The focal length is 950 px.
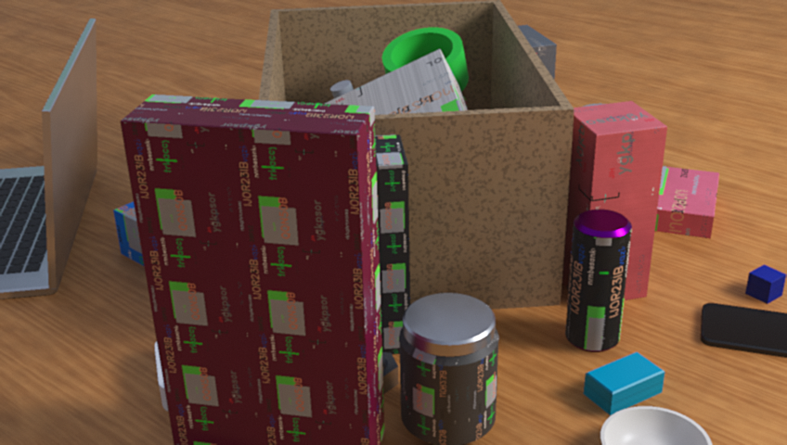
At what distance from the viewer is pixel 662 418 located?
81.0 cm

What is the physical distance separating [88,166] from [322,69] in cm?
33.1

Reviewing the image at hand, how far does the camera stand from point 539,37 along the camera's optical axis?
1219 mm

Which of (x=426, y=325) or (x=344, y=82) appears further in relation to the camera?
(x=344, y=82)

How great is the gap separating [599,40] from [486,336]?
46.34 inches

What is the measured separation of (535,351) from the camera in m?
0.930

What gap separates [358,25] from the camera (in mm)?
1244

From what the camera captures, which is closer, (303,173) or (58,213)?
(303,173)

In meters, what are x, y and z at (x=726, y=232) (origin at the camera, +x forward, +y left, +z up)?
(1.136, -0.397, -0.012)

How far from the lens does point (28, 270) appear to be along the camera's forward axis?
106.5 cm

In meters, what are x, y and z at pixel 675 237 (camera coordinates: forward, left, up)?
(1.127, -0.333, -0.018)

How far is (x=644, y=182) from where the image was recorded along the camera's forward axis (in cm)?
94.5

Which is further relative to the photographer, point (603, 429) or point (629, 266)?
point (629, 266)

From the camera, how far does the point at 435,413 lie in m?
0.791

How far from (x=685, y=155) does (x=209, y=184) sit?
850 mm

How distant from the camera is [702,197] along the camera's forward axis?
1151 mm

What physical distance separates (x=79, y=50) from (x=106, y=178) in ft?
0.780

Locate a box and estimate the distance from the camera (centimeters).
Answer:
(261,267), 71.0 centimeters
